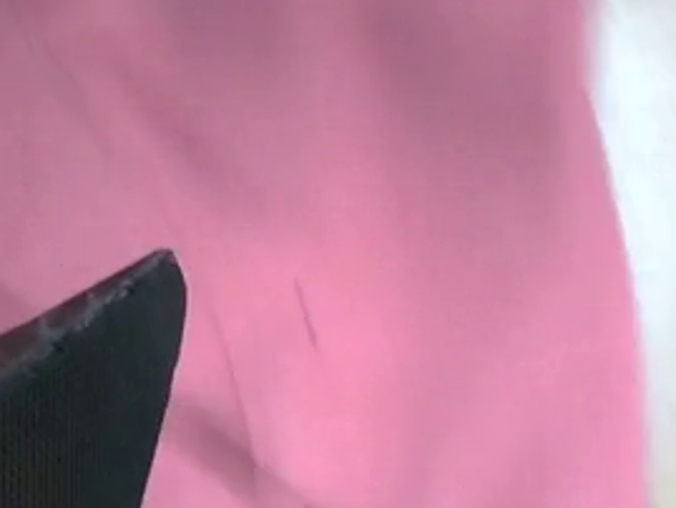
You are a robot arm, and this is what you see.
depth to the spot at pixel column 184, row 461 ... 233mm
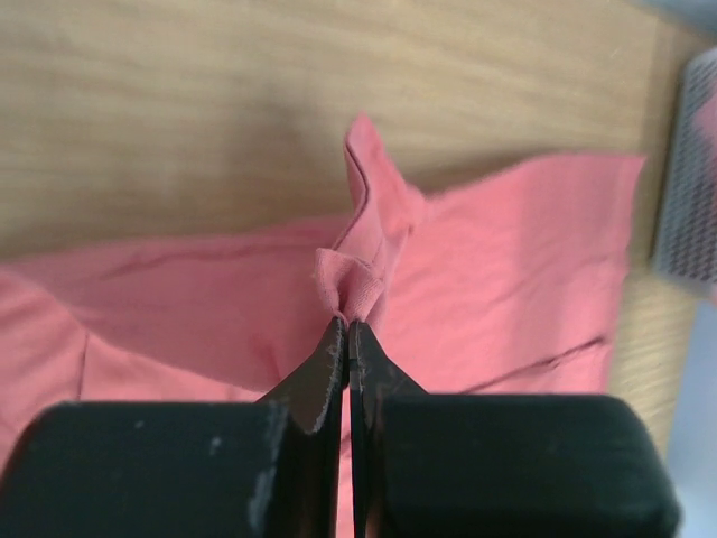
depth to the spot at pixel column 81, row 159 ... 240mm
